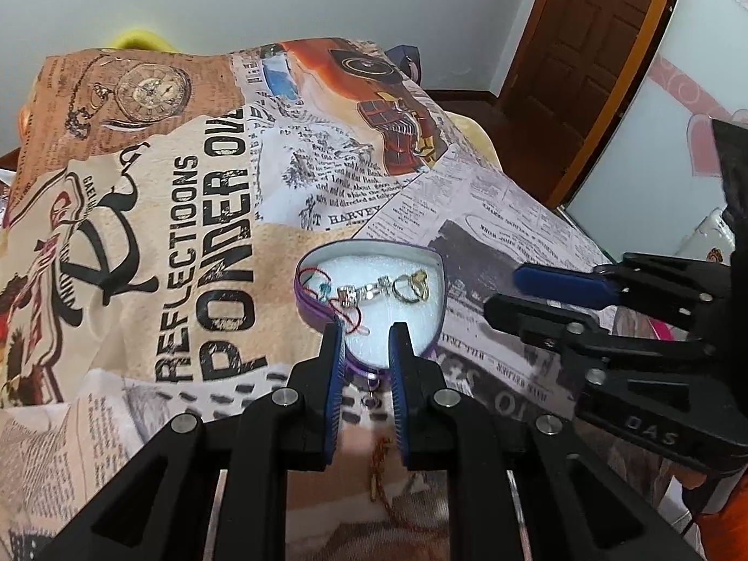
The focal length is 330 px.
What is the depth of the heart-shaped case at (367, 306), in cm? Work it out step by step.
Real size ~ 9.1 cm
Edges: (300, 311), (445, 302)
Size in the image = sqrt((445 - 300)**2 + (311 - 302)**2) = 145 px
Depth = focal length * real size / size in the image = 330 * 9.1 / 145 = 20.7 cm
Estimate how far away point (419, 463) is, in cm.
6.7
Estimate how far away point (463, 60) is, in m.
1.72
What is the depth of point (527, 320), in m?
0.14
